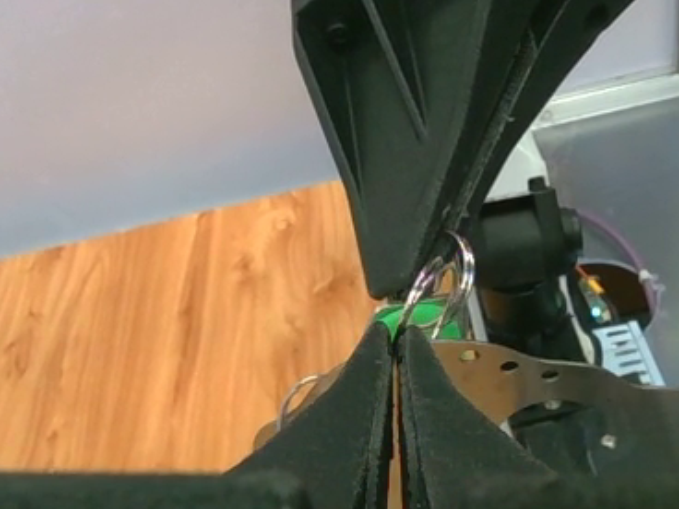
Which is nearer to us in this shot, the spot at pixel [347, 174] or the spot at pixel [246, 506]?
spot at pixel [246, 506]
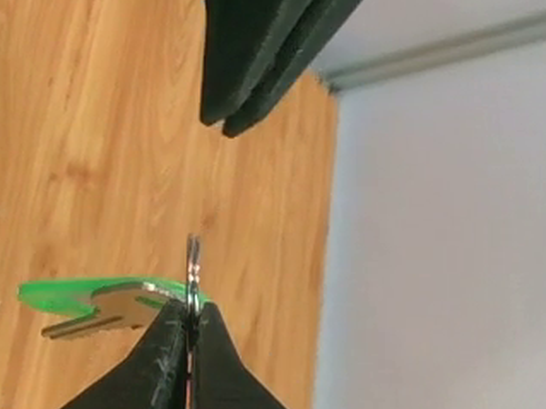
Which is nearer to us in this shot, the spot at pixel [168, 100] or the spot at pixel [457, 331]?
spot at pixel [168, 100]
